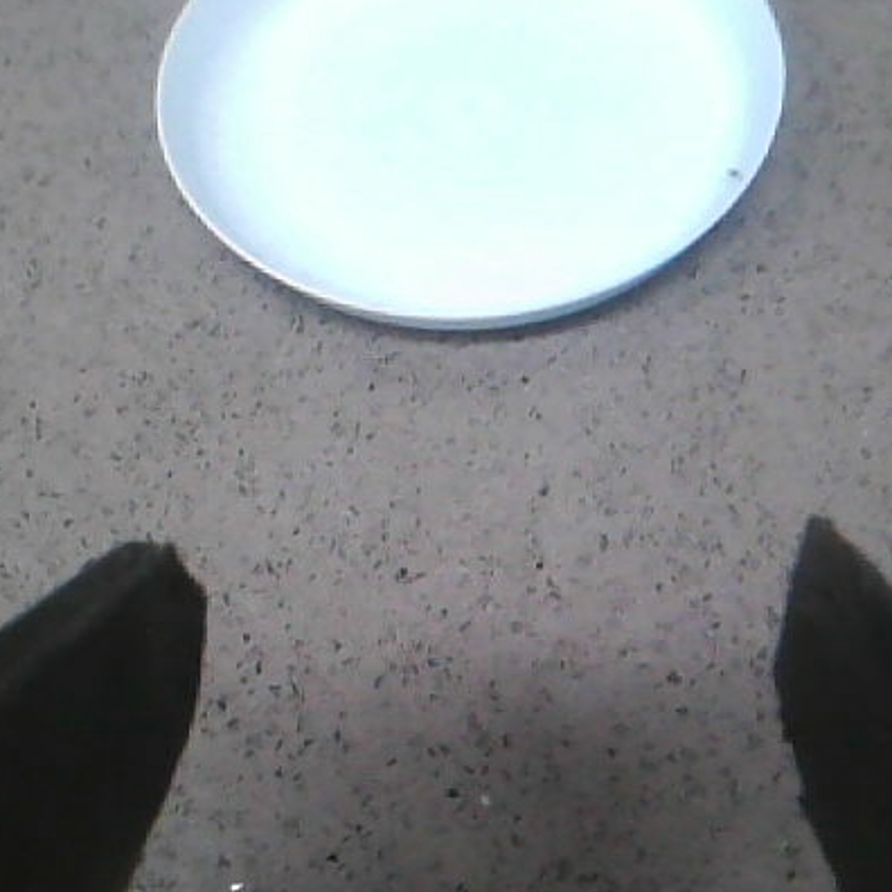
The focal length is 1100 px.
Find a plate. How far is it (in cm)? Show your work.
Location: (456, 106)
Edges: (158, 105), (780, 105)
Span in pixels = 780 - 158 = 622 px
True span ≈ 17.9 cm
Distance = focal length × true span / span in pixels = 1100 × 17.9 / 622 = 31.7 cm
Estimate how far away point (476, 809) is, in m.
0.238
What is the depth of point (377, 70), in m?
0.353
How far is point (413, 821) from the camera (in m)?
0.238
